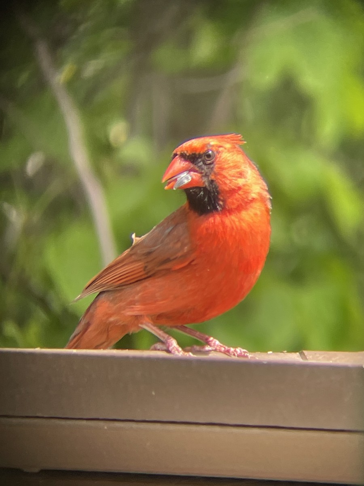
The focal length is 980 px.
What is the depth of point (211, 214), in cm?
74.8
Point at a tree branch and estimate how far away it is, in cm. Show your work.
Pixel: (74, 141)
Opposite edges: (22, 13), (113, 258)
Span in pixels = √((113 - 22)² + (258 - 13)²) = 261 px
Actual span ≈ 26.0 cm
Depth = focal length × actual span / span in pixels = 980 × 26.0 / 261 = 97.6 cm
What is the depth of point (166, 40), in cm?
101.1
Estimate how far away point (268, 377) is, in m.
0.712
